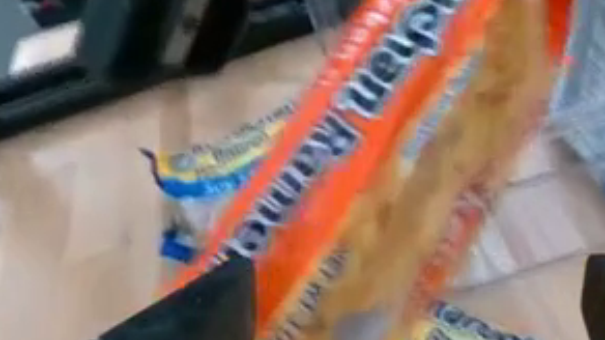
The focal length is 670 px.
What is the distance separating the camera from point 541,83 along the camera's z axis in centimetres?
15.6

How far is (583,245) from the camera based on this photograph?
1.097 feet

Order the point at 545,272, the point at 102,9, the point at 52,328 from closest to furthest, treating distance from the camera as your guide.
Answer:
the point at 102,9 < the point at 545,272 < the point at 52,328

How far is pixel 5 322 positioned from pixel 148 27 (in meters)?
0.298

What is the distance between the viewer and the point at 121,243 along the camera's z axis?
44.4 cm

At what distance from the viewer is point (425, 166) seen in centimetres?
13.4

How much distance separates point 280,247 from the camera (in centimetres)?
12.4

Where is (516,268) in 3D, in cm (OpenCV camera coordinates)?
(11.0, 5.0, 33.7)

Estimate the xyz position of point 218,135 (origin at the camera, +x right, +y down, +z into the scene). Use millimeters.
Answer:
(-61, -25, 504)

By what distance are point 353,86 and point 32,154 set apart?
0.482 metres

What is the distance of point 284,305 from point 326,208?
19mm

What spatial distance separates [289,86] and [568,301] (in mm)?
279

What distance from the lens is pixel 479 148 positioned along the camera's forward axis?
14.7 centimetres

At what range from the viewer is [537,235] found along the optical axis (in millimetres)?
348

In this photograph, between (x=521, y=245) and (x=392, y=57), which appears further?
(x=521, y=245)

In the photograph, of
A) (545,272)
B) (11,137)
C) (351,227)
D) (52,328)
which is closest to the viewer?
(351,227)

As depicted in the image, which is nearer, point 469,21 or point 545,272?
point 469,21

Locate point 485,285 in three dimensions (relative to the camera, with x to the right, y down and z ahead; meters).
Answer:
(0.094, 0.059, 0.336)

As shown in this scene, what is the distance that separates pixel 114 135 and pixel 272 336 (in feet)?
1.471

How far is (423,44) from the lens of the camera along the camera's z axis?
132 mm

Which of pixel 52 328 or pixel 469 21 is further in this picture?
pixel 52 328

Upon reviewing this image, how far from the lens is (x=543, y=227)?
0.351 metres
